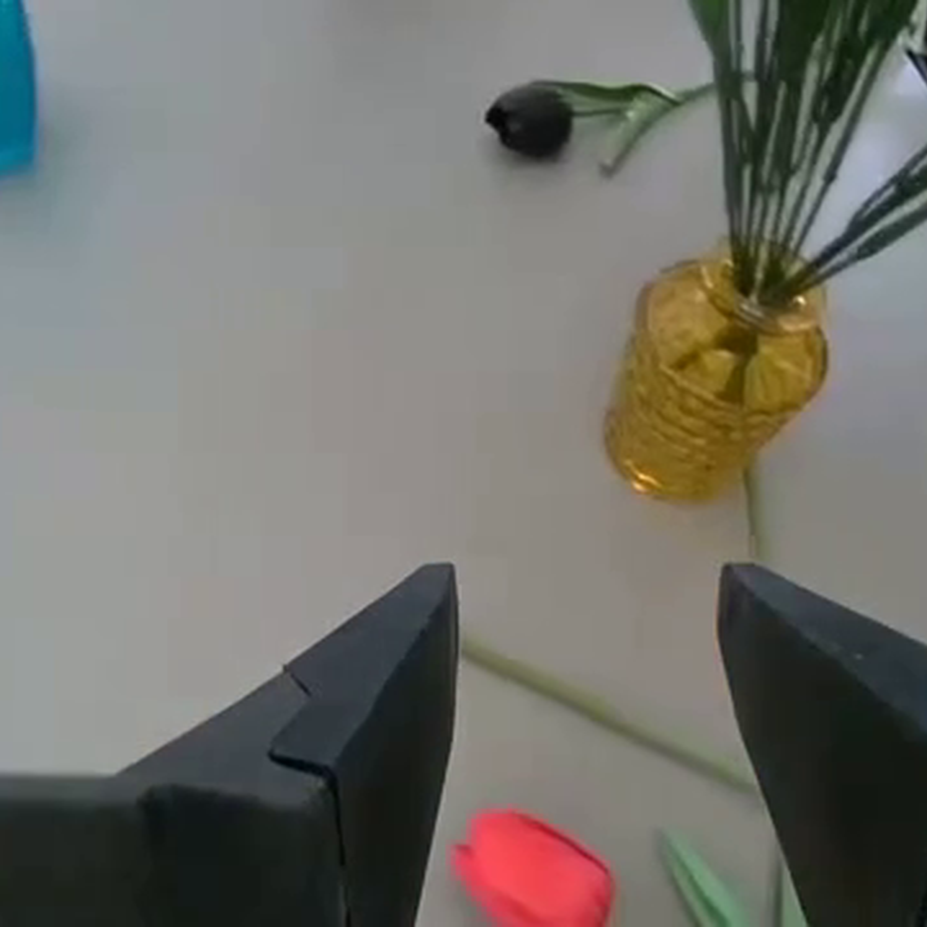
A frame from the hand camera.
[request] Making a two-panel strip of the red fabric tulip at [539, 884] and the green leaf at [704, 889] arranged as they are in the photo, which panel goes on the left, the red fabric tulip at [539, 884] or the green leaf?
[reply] the red fabric tulip
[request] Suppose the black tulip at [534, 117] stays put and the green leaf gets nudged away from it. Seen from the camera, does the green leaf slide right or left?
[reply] right
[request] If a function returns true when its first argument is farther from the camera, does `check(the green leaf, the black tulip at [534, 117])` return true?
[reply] no
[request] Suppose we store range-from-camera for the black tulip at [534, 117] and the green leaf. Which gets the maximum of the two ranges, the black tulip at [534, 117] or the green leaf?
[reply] the black tulip
